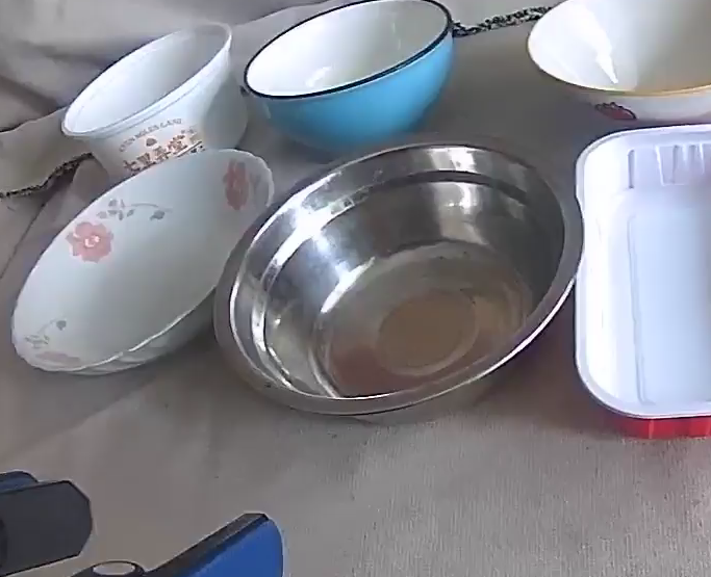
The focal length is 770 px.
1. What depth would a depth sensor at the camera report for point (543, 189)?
I'd say 34.2 cm.
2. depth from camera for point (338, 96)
Depth: 44.3 cm.
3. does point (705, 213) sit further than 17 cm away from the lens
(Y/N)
Y
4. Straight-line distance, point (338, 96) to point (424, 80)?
My estimate is 5.5 cm.
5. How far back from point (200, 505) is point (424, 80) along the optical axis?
About 10.6 cm.
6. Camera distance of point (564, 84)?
38.4 cm from the camera.
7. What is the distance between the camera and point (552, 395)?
I'd estimate 32.8 cm.
